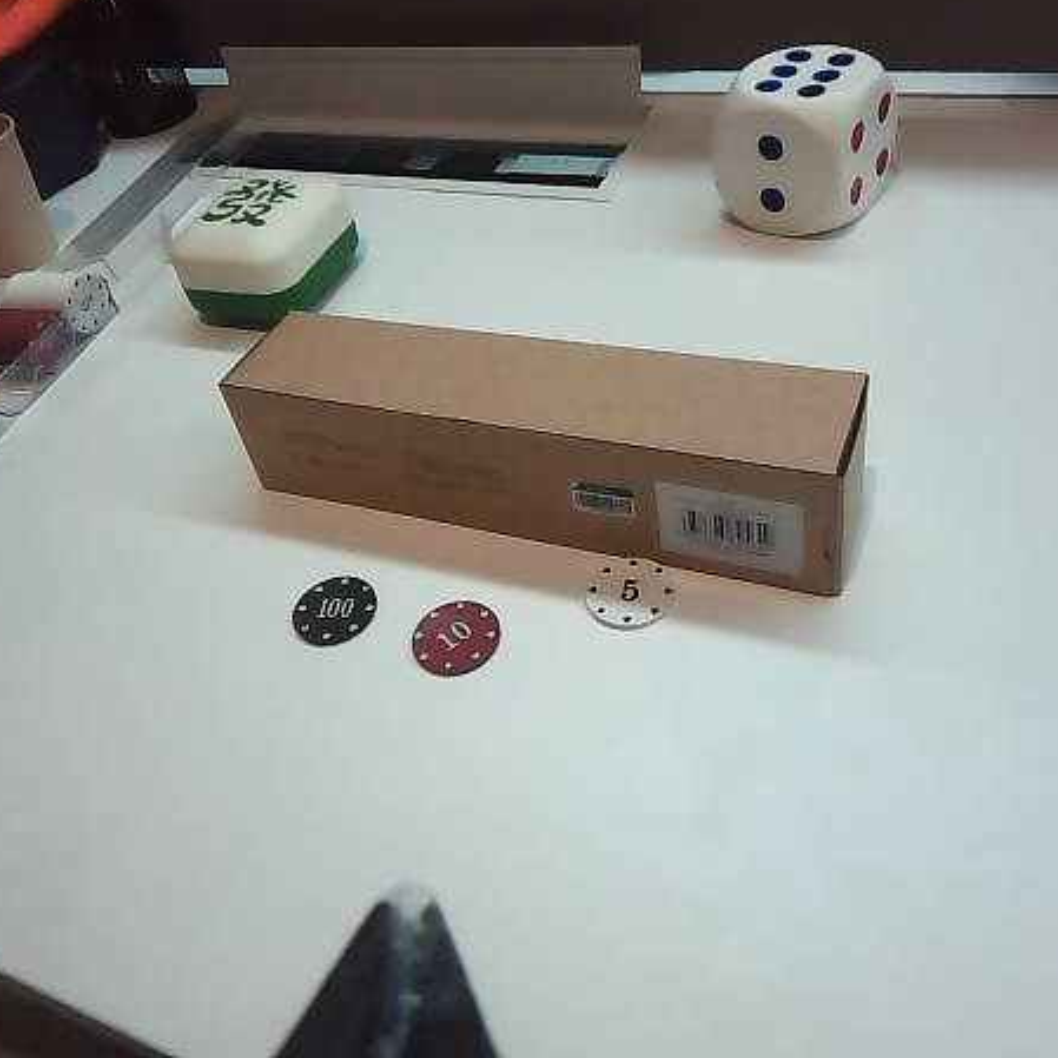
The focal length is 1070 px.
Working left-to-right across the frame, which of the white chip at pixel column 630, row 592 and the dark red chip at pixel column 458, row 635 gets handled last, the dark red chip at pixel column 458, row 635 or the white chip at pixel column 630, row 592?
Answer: The white chip.
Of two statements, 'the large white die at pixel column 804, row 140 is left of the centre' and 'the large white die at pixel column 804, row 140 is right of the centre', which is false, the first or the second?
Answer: The first.
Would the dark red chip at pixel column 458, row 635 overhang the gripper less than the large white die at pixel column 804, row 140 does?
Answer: Yes.
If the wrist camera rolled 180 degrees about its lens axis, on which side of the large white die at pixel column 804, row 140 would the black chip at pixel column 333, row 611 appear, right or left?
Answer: Right.
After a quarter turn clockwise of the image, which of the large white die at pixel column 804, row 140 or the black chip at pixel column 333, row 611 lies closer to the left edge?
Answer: The black chip.
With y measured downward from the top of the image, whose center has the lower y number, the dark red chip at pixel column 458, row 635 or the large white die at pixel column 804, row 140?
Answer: The large white die.
